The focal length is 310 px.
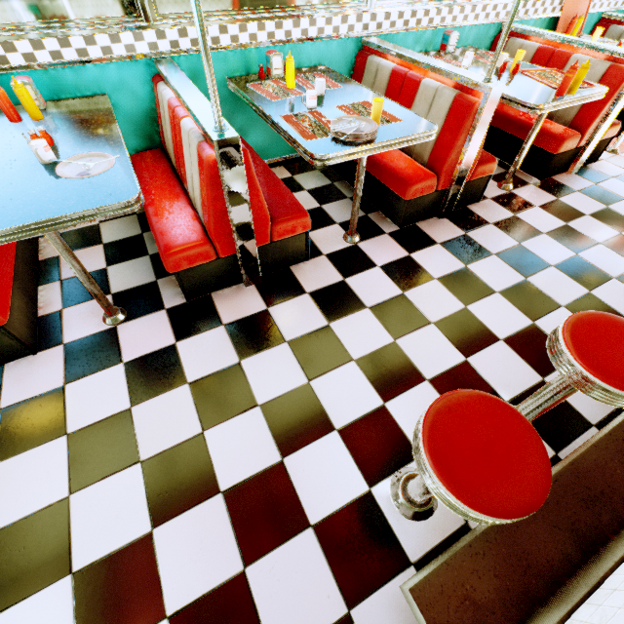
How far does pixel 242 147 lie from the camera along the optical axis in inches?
69.0

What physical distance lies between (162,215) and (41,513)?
71.7 inches

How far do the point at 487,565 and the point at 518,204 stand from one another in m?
3.25

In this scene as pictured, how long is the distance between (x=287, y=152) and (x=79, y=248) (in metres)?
2.33

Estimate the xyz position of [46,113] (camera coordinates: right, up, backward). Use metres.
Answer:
(-1.90, 1.42, -2.23)

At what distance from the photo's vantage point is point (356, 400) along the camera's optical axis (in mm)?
1876

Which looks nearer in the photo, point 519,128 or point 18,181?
point 18,181

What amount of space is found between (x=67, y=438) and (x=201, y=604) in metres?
1.10

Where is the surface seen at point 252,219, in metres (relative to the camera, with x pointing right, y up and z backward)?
(-0.39, 0.60, -2.03)

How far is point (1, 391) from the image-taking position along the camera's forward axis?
1.87m

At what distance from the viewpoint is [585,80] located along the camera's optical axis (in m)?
2.93

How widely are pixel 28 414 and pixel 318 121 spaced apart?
8.53 ft

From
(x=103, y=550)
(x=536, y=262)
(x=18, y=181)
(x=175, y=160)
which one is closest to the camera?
(x=103, y=550)

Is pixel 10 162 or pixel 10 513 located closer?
pixel 10 513

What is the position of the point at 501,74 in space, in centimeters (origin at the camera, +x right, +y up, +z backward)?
(183, 229, -301)

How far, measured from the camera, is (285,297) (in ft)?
7.80

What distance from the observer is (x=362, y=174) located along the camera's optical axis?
235 centimetres

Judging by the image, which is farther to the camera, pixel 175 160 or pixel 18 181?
pixel 175 160

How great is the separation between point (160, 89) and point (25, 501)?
276 cm

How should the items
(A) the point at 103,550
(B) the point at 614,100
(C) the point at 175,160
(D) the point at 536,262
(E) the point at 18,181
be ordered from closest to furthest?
(A) the point at 103,550 < (E) the point at 18,181 < (C) the point at 175,160 < (D) the point at 536,262 < (B) the point at 614,100

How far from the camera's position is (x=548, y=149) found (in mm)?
3344

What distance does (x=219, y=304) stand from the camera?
2.33 m

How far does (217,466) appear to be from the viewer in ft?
5.36
